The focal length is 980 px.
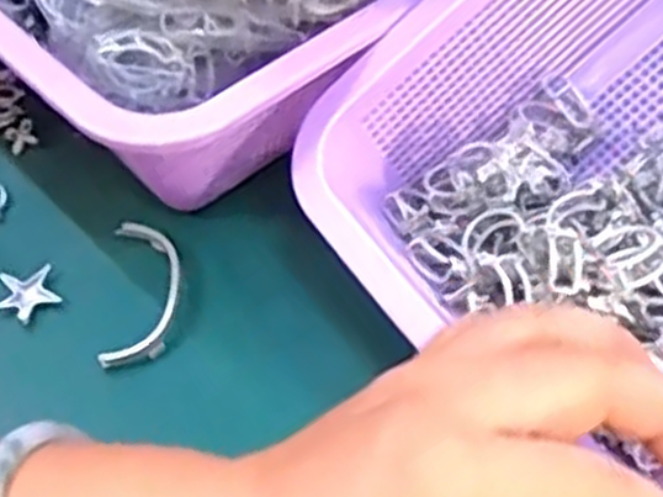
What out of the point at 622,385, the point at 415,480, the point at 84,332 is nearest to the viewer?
the point at 415,480

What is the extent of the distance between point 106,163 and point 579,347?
240 mm

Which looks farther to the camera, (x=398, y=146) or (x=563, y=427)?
(x=398, y=146)

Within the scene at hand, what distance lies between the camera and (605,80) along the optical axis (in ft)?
1.319

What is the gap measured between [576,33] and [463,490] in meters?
0.231

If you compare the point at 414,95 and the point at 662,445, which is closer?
the point at 662,445

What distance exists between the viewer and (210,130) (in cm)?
32.6

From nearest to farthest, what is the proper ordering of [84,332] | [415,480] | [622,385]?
[415,480] < [622,385] < [84,332]

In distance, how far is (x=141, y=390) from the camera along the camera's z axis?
0.361 meters

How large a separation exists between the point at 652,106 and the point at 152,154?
0.194m

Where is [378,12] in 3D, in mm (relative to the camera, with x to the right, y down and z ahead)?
(17, -85, 359)

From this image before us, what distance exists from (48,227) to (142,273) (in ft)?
0.158

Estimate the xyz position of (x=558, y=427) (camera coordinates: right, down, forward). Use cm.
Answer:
(5.4, 4.3, 23.3)

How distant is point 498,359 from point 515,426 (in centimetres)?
1.8

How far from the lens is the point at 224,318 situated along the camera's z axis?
38.1cm

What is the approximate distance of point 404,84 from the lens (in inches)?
14.25

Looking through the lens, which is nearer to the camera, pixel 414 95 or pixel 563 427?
pixel 563 427

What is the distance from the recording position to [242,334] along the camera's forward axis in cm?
38.4

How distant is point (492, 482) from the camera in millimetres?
212

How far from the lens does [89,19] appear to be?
0.368 metres

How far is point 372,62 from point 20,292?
0.158m

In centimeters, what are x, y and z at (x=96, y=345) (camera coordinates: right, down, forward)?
(-8.6, 3.6, 35.7)

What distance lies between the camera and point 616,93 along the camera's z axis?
39.4 centimetres
